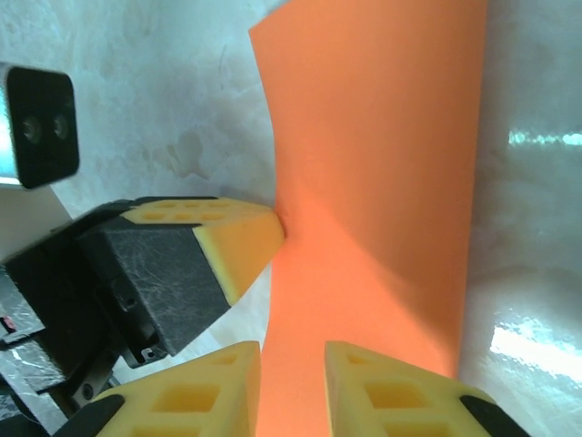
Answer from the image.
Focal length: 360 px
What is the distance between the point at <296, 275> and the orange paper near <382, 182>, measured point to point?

0.062 metres.

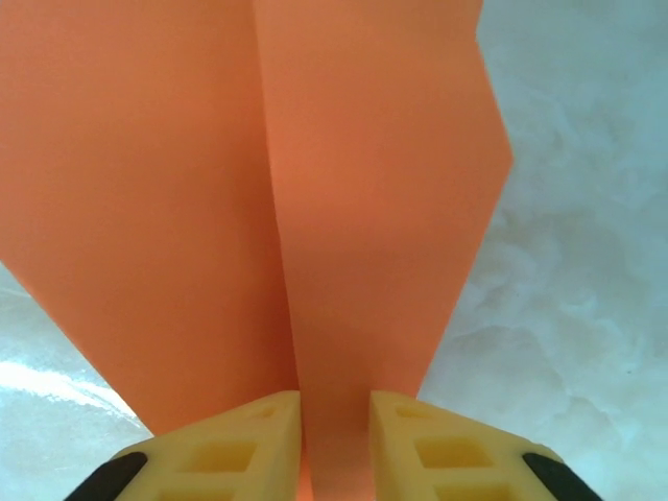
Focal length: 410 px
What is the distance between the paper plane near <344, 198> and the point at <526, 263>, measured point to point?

0.062 metres.

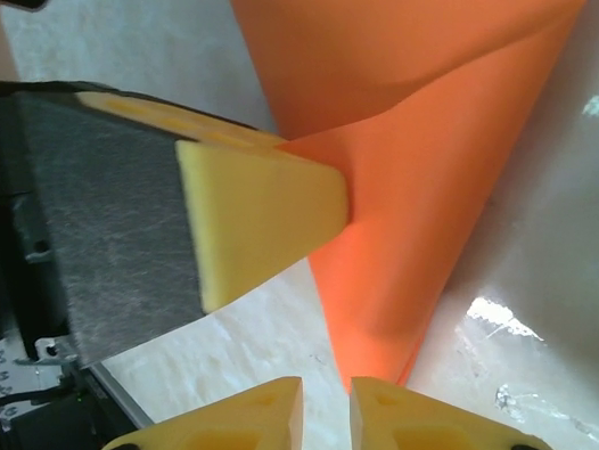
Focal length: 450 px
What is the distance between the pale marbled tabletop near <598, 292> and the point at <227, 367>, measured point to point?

0.165 metres.

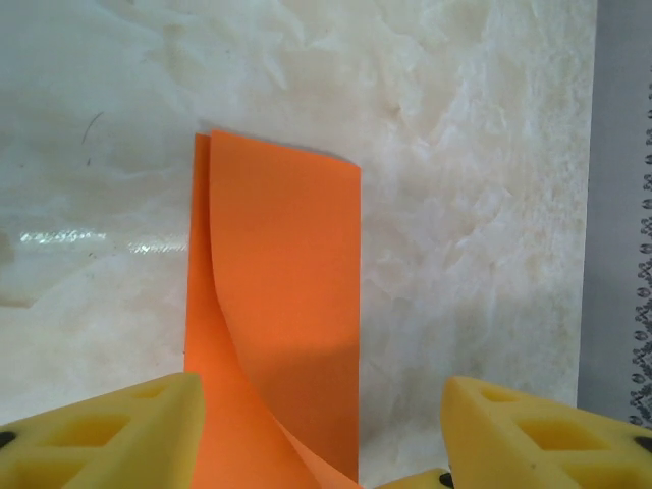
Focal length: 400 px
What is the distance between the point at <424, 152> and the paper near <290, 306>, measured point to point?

0.140 metres.

